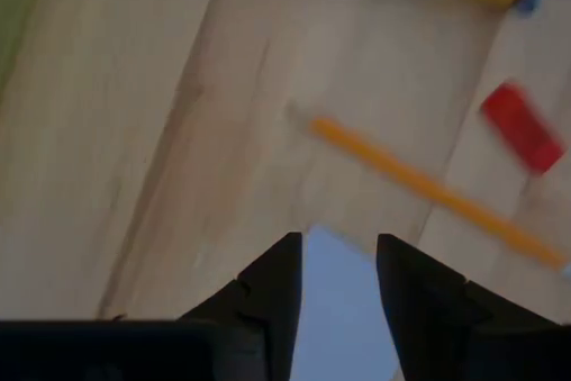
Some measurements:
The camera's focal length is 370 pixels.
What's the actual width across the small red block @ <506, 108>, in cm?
2.2 cm
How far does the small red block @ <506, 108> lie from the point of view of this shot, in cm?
19.2 cm
